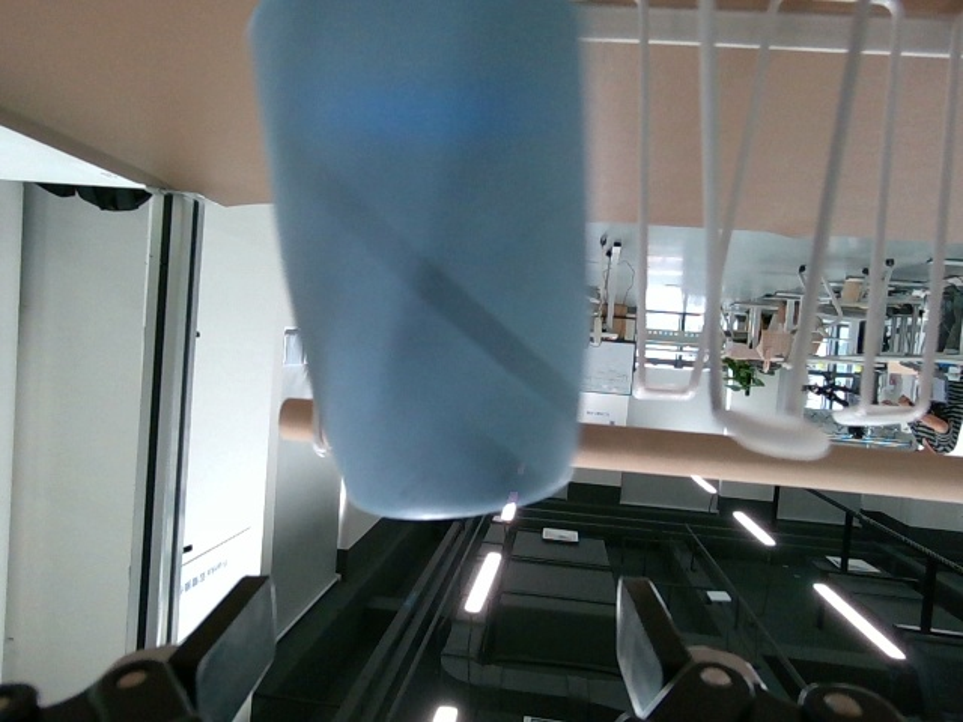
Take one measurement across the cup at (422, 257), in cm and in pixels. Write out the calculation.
Physical size ≈ 6.4 cm
Opposite edges: (282, 261), (584, 254)
Size in the image = sqrt((584 - 282)^2 + (261 - 254)^2) = 302 px
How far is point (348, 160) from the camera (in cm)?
11.1
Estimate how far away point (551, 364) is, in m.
0.12
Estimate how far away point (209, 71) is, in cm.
31.5
